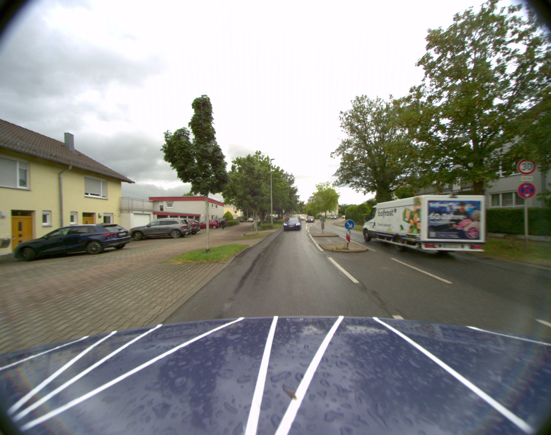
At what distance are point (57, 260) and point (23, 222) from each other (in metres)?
4.01

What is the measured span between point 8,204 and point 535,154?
22.7m

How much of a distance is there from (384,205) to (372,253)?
8.36m

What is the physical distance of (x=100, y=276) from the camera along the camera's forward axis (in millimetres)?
5588

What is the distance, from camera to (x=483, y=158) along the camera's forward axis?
8.52m

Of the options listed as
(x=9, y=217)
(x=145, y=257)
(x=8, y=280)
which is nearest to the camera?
(x=8, y=280)

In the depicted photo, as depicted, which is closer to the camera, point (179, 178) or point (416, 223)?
point (416, 223)

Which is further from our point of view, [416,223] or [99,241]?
[99,241]

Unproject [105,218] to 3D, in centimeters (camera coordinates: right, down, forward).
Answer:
(-1478, -8, 1673)

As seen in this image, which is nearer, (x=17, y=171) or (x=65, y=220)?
(x=17, y=171)

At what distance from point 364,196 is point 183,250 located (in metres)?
19.0

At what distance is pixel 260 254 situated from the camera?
8.69 m

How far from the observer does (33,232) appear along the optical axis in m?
10.9

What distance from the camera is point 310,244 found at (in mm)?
12608

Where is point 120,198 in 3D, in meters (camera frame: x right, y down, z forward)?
(-13.65, -1.85, 16.97)

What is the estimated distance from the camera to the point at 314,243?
42.9 ft

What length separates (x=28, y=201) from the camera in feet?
34.9

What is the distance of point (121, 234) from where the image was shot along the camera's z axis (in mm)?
9591

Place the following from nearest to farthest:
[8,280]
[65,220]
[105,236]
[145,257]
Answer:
1. [8,280]
2. [145,257]
3. [105,236]
4. [65,220]

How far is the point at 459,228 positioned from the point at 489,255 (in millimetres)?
1155

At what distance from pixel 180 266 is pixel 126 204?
1487cm

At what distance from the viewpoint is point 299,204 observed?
2183 inches

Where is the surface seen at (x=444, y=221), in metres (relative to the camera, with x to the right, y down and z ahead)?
(4.96, 0.04, 5.72)
